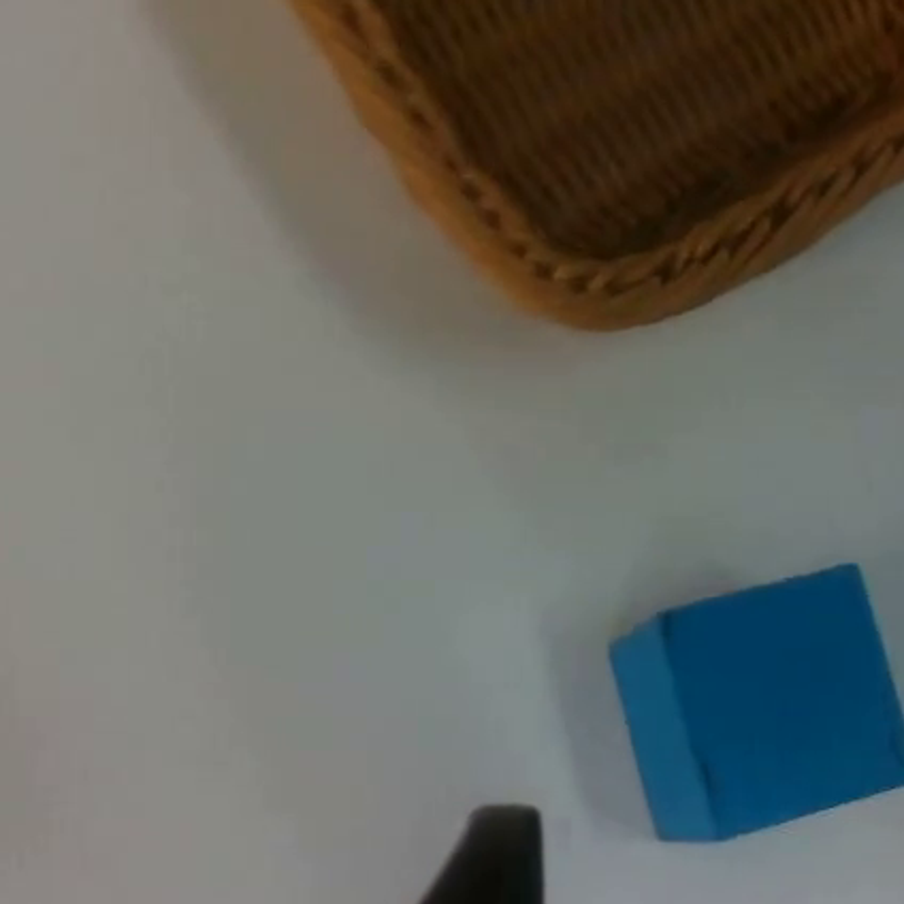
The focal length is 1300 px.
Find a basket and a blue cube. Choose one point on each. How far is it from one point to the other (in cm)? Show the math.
Basket: at (625, 158), depth ≈ 34.3 cm
Blue cube: at (757, 693), depth ≈ 28.1 cm
Gap across the image ≈ 13.5 cm
Depth gap = 34.3 − 28.1 = 6.2 cm
Total distance = √(gap across the image² + depth gap²) = √(13.5² + 6.2²) = 14.9 cm
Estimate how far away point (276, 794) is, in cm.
30.3
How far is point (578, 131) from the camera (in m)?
0.342
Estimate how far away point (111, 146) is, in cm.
33.0
